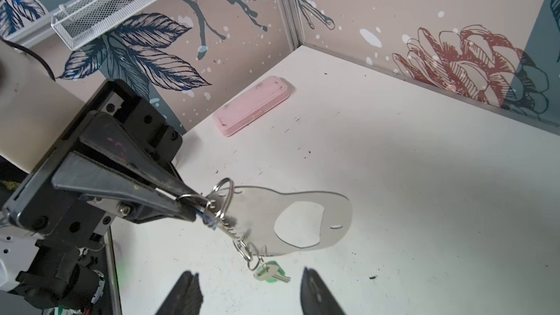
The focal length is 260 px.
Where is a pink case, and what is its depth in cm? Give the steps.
Position in the image: (268, 93)
Opposite edges: (217, 127), (284, 83)
Size in pixels = sqrt((284 - 217)^2 + (127 - 83)^2) = 80 px
Actual size: about 20.2 cm
Depth = focal length * actual size / size in pixels = 260 * 20.2 / 80 = 65.7 cm
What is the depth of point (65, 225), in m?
0.16
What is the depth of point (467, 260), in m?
0.33
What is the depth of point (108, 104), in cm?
17.8
